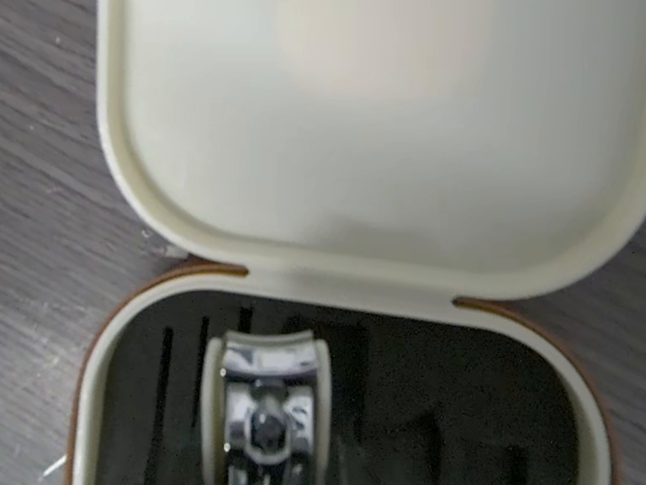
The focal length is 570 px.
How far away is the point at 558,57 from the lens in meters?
0.100

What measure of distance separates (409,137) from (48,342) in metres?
0.101

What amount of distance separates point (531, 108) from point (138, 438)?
9.9 cm

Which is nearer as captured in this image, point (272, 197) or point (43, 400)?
point (272, 197)

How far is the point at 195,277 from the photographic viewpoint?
4.59 inches

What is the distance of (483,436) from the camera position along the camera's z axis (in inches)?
4.84

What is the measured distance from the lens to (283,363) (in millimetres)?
83

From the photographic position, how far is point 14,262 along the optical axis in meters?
0.139

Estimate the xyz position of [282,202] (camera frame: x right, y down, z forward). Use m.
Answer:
(-0.008, -0.008, 0.111)

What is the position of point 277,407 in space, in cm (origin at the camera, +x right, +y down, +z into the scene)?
(-0.7, 2.1, 8.3)

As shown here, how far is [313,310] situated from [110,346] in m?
0.042

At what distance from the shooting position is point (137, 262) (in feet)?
0.453

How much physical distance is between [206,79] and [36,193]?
6.2 centimetres

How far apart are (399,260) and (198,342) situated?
0.144ft

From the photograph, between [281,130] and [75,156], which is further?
[75,156]

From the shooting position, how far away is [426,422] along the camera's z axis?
123mm

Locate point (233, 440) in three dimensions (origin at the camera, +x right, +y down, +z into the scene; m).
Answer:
(-0.013, 0.025, 0.082)

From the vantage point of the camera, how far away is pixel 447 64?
0.101m

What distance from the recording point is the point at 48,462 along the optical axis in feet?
0.480

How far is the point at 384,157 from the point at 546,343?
0.154ft
